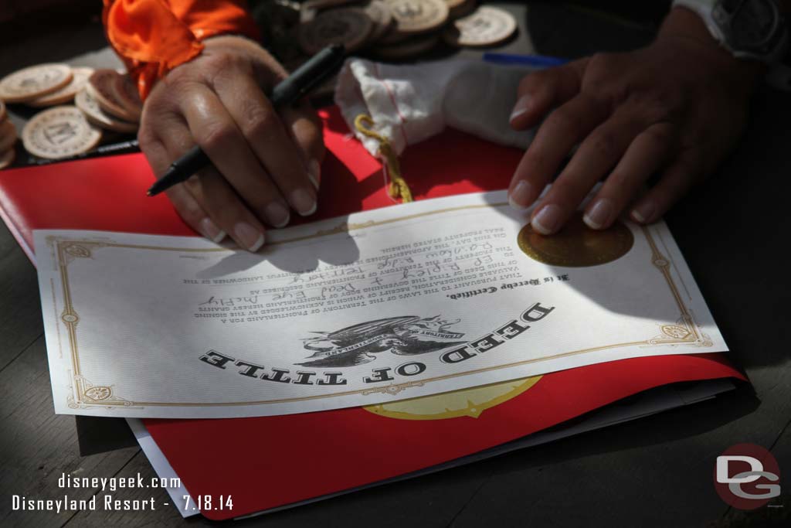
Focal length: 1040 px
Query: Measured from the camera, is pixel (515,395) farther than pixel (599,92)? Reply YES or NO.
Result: NO
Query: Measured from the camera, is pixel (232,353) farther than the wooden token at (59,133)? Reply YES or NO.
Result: NO
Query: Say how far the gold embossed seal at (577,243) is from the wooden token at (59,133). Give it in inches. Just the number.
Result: 10.1
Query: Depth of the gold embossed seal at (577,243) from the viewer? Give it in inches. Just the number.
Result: 17.3
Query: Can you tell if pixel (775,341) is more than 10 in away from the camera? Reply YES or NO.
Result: YES
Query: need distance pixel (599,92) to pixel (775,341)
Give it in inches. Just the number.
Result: 5.5
